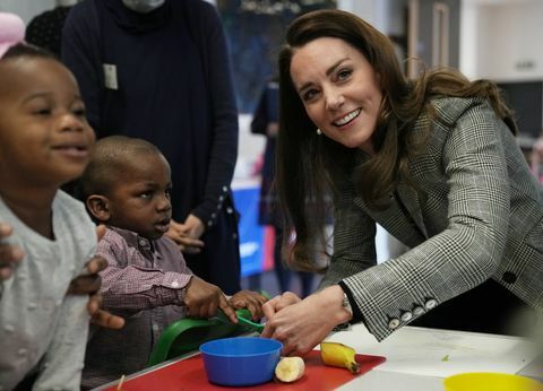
the blue plastic bowl seen at column 240, row 359 maximum length: 0.12 m
width of the banana seen at column 338, row 356: 0.04 m
camera range to the blue plastic bowl seen at column 240, row 359: 1.86 m
